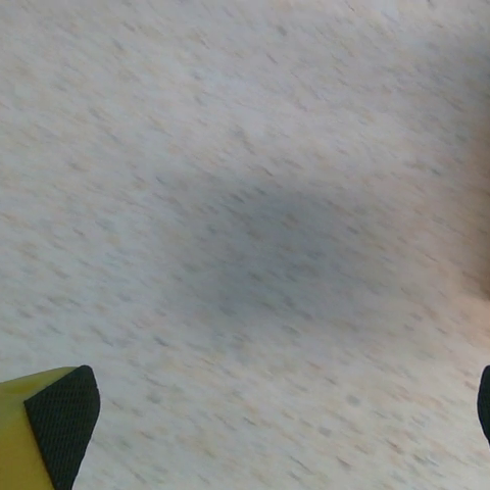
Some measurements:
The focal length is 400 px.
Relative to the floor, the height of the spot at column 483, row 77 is 0 millimeters.
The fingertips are 95 millimeters off the floor.
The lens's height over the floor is 194 millimeters.
